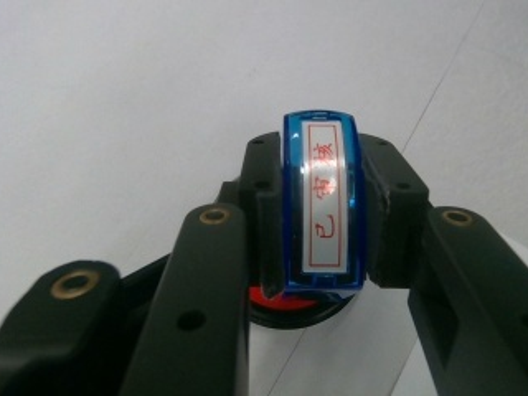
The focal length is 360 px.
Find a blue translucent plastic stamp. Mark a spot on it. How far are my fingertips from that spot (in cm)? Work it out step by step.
Where the fingertips would meet: at (307, 182), depth ≈ 10.8 cm
Blue translucent plastic stamp: at (322, 159), depth ≈ 9.9 cm
Ahead = object depth - fingertip depth = 9.9 - 10.8 = -0.9 cm
Right of the fingertips ≈ 0.4 cm
Down from the fingertips ≈ -0.6 cm
Straight-line distance = √(ahead² + right² + down²) = √((-0.9)² + 0.4² + (-0.6)²) = 1.2 cm
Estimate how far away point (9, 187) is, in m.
0.16
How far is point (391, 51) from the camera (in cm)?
19.3
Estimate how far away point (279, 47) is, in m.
0.19
